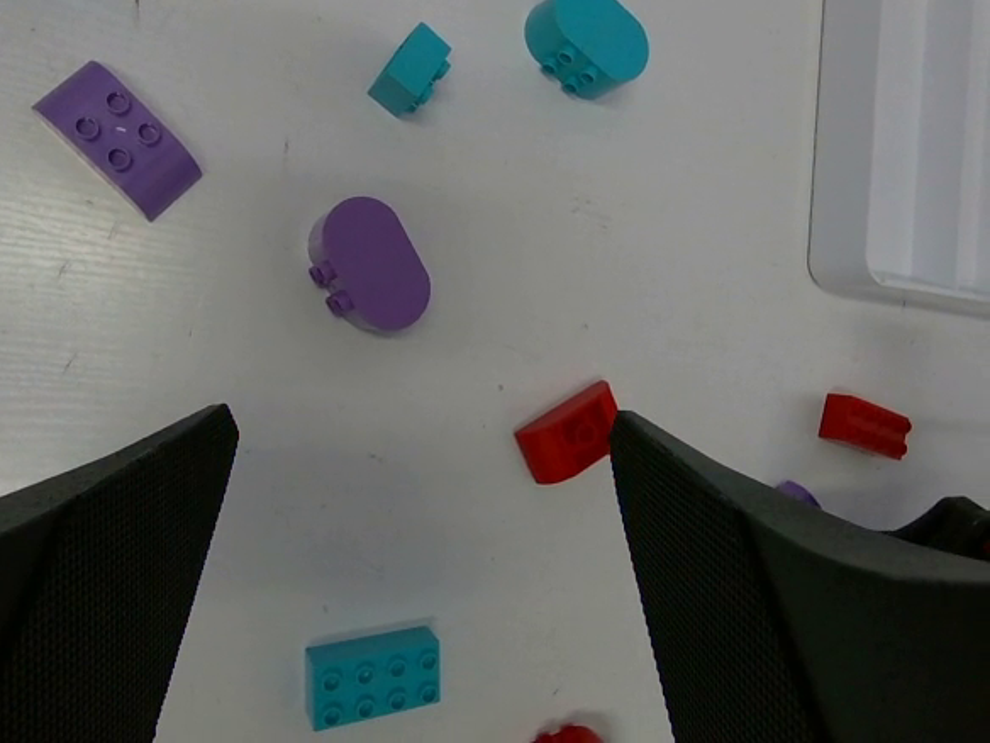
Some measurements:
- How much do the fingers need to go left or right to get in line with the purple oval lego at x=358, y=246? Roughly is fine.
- Just about 3 cm left.
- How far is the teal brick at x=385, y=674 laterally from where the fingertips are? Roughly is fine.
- 2 cm left to line up with the teal brick at x=385, y=674.
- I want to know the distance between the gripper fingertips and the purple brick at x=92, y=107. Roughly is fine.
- The gap is 21 cm.
